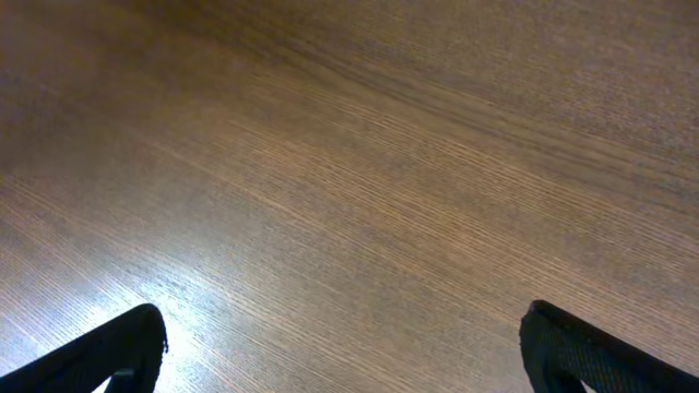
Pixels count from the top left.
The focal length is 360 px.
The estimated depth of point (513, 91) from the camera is 0.242 m.
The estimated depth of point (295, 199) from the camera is 0.262 m.
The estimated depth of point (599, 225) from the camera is 0.220 m.
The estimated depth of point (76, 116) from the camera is 0.312 m.
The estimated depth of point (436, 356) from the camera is 0.228 m.
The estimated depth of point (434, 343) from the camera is 0.229 m.
